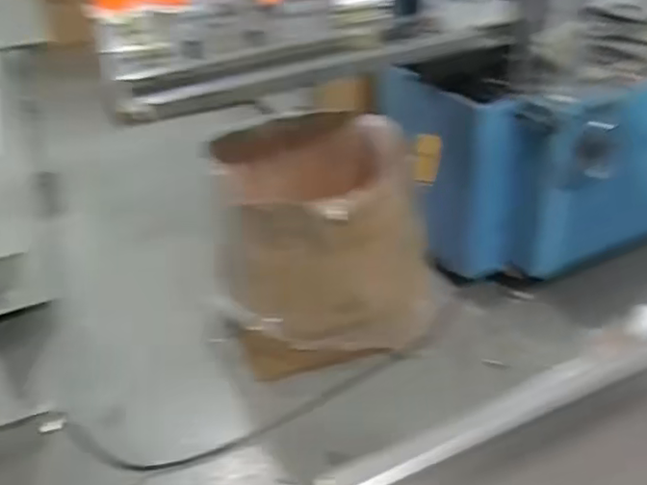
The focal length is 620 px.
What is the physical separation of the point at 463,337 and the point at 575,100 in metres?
0.877

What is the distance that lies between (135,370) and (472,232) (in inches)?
47.94

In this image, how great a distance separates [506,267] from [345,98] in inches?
37.02

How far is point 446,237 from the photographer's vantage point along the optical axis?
86.33 inches

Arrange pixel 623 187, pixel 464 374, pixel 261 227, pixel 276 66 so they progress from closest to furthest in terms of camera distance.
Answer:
pixel 261 227
pixel 623 187
pixel 464 374
pixel 276 66

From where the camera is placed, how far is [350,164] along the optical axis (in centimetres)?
209.4

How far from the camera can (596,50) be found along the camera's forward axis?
204.4 cm

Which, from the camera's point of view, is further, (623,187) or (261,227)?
(623,187)

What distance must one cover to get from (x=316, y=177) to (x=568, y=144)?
2.652 ft

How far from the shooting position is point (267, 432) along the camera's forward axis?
1.760m

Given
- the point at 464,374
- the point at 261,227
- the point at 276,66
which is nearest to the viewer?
the point at 261,227

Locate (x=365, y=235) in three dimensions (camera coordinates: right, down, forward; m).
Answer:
(0.116, -0.020, 1.708)

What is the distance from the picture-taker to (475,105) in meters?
1.956

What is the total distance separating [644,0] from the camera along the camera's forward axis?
2073 millimetres

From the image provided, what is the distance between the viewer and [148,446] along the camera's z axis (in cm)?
183.9

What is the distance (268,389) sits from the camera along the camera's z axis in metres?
1.834

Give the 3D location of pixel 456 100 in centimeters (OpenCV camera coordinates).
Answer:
(42.7, -45.5, 198.0)

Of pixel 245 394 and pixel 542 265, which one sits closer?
pixel 245 394

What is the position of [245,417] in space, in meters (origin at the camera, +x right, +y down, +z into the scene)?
(-0.229, 0.516, 1.824)

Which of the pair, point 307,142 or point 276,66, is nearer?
point 307,142

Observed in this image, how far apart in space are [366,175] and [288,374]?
71.6cm

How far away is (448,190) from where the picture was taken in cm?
213.1

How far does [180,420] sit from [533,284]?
1.306 meters
